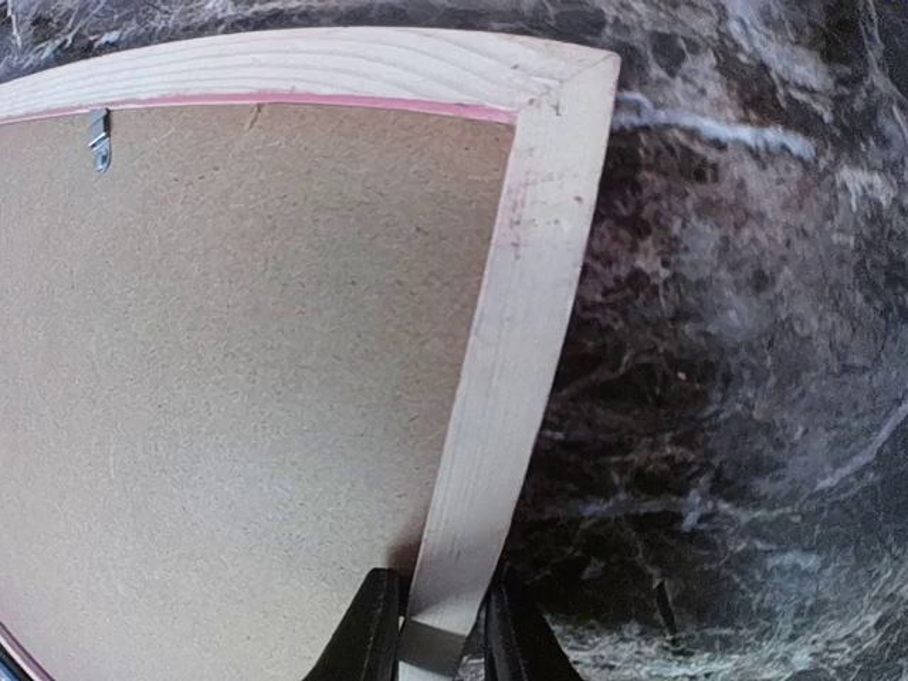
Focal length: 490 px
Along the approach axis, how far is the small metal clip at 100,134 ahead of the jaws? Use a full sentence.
The forward distance from the fingertips along the gripper's axis to the small metal clip at 100,134 is 6.3 cm.
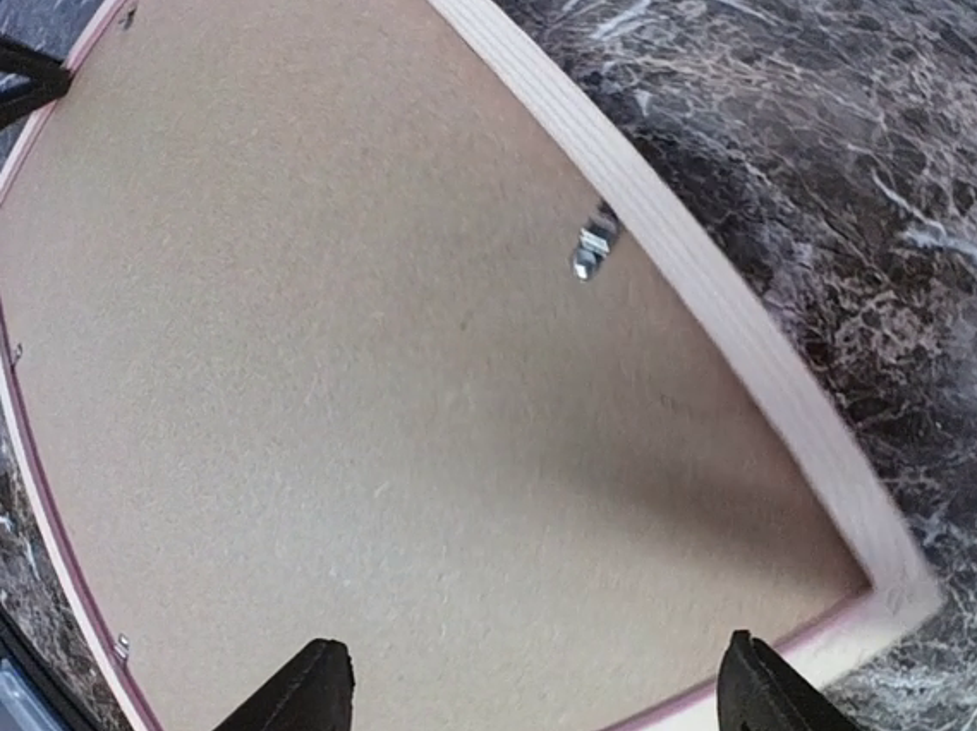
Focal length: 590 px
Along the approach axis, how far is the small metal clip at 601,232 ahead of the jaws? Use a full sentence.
The forward distance from the fingertips along the gripper's axis to the small metal clip at 601,232 is 9.3 cm.
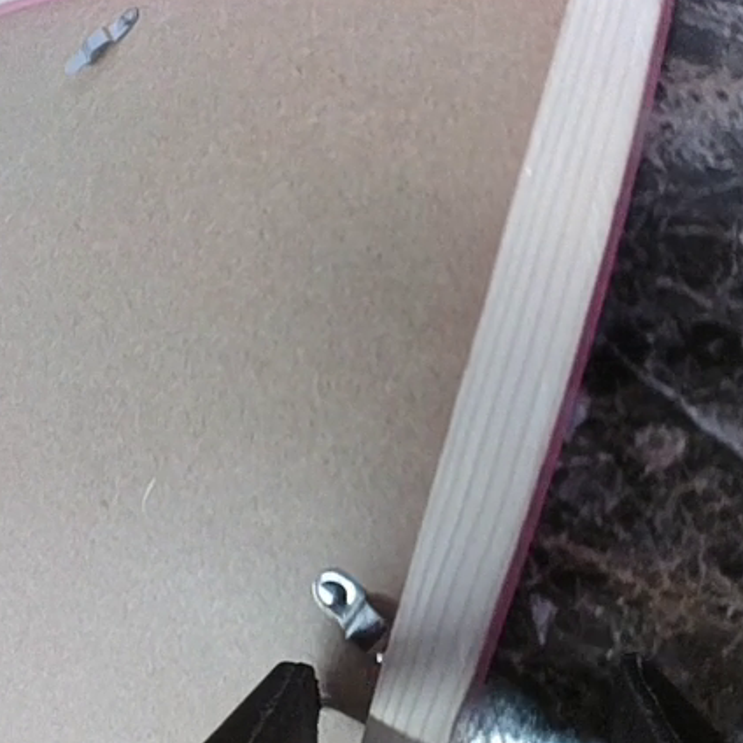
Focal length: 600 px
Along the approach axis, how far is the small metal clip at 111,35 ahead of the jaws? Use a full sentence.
The forward distance from the fingertips along the gripper's axis to the small metal clip at 111,35 is 8.8 cm.
